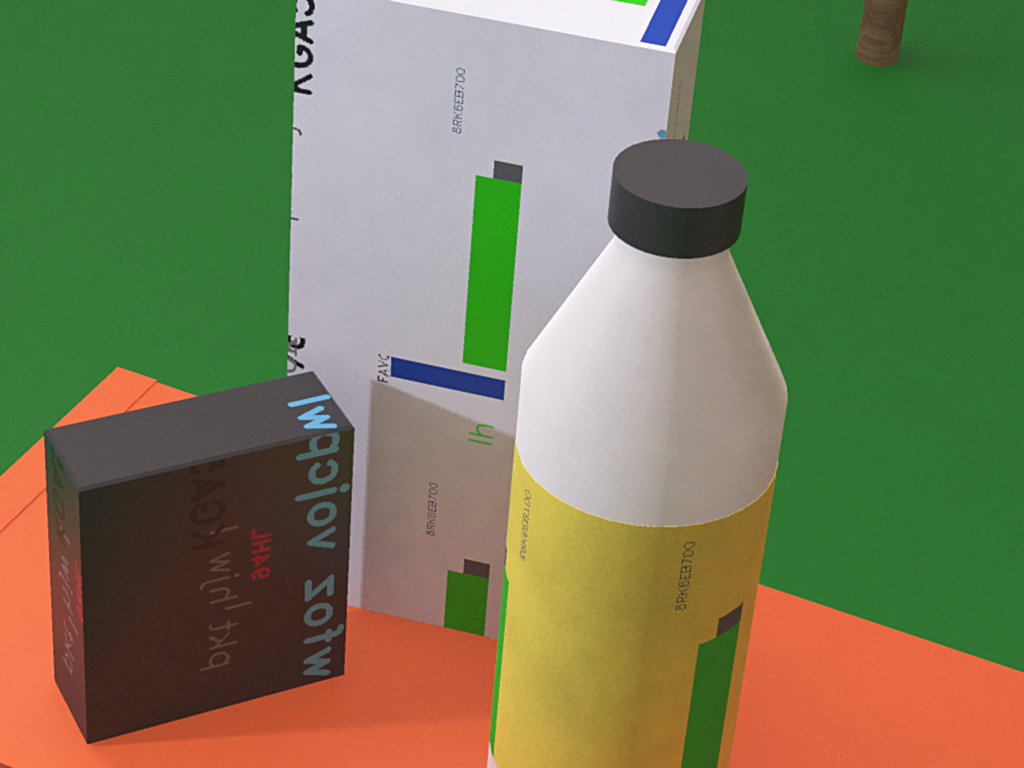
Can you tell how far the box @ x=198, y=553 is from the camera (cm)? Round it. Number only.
66
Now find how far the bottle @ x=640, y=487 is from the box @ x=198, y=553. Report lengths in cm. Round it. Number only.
13
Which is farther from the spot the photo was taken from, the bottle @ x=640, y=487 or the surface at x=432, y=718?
surface at x=432, y=718
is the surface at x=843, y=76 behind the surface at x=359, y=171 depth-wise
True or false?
true
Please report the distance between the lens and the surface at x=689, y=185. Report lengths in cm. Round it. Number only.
57
